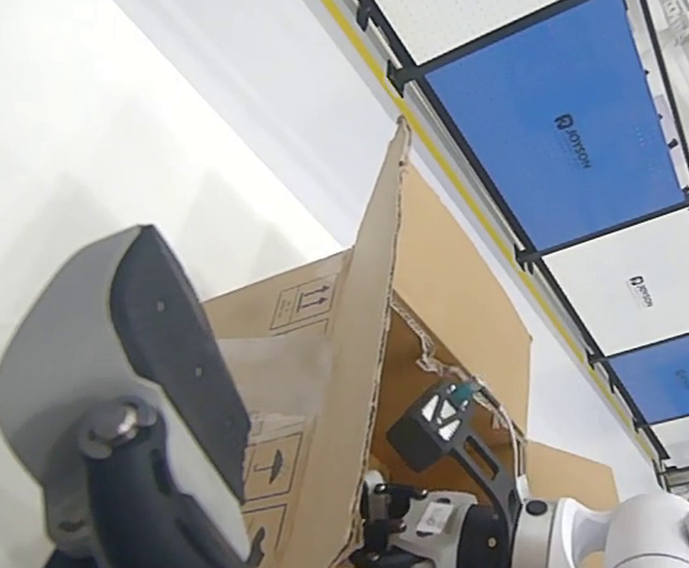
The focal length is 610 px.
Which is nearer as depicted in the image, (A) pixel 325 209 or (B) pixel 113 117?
(B) pixel 113 117

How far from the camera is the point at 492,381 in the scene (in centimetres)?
55.9

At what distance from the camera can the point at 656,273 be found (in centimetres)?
355.8

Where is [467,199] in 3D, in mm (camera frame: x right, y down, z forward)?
(648, -450, 3122)

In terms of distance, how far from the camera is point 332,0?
2.475 metres

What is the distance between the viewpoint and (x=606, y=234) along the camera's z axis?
337.5 cm

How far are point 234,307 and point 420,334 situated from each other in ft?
0.469

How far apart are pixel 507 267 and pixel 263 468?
10.490ft

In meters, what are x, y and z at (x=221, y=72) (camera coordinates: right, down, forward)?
(-0.347, -0.606, 1.764)

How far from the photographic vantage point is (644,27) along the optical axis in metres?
2.339

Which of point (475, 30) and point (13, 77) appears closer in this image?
point (13, 77)

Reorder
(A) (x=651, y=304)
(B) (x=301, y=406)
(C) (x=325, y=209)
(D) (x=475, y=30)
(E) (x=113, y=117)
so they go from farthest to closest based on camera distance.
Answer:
1. (A) (x=651, y=304)
2. (D) (x=475, y=30)
3. (C) (x=325, y=209)
4. (E) (x=113, y=117)
5. (B) (x=301, y=406)

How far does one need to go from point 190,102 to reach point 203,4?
4.535ft

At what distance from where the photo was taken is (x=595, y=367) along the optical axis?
4355 millimetres

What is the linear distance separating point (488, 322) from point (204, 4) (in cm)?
158.2

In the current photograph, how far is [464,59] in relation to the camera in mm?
2630

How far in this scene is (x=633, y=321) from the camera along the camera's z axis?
3951 mm

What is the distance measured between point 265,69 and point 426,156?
43.50 inches

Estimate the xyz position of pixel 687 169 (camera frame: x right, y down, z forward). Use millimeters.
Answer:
(1820, -612, 2913)

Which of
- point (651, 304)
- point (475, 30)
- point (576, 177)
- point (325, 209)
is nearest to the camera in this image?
point (325, 209)

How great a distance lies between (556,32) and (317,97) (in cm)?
113.3

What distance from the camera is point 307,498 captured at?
0.923 ft
